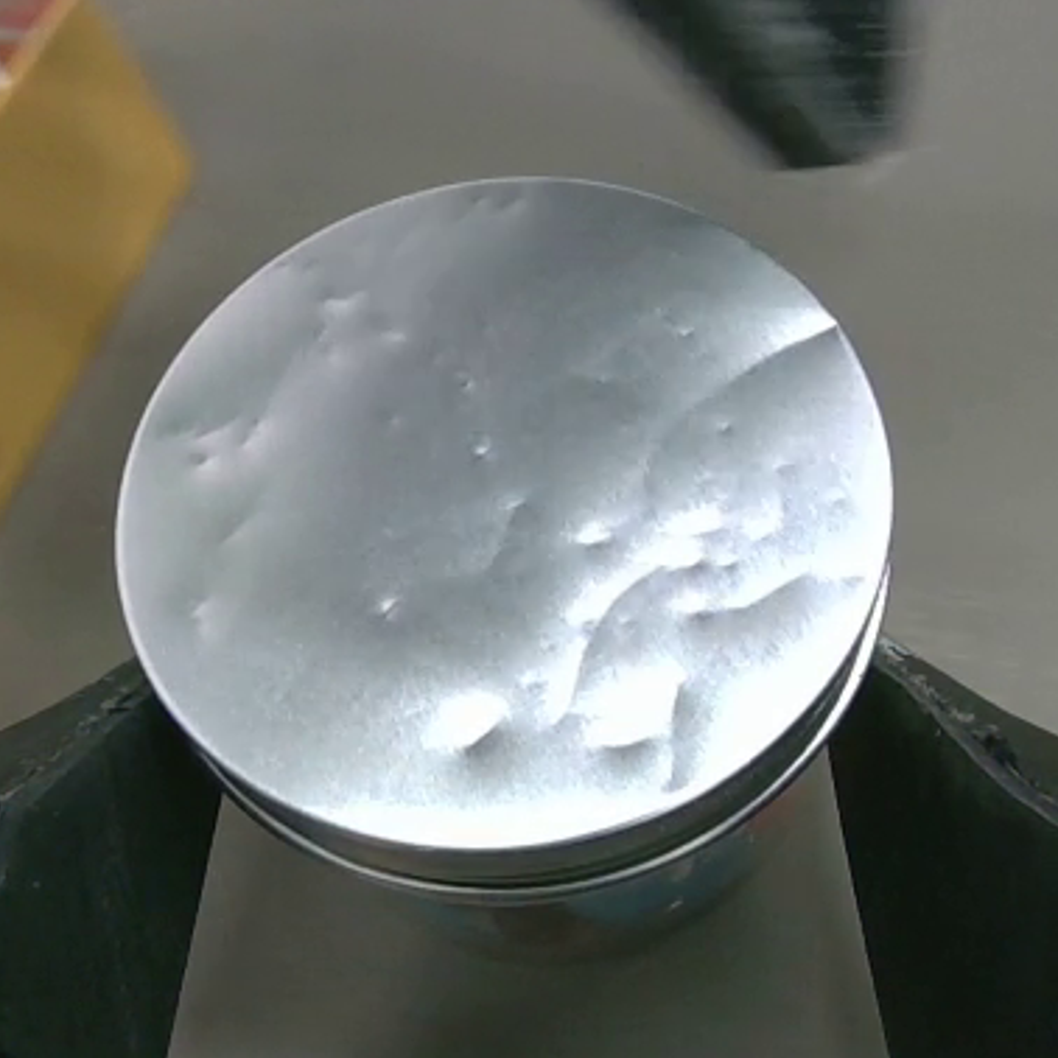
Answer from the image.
Prompt: Would a 50 mm slot accommodate the round silvery metal lid widthwise?
Response: No.

Prompt: How far does the camera sit from the round silvery metal lid? Report lengths in mm.
Response: I'd say 111 mm.

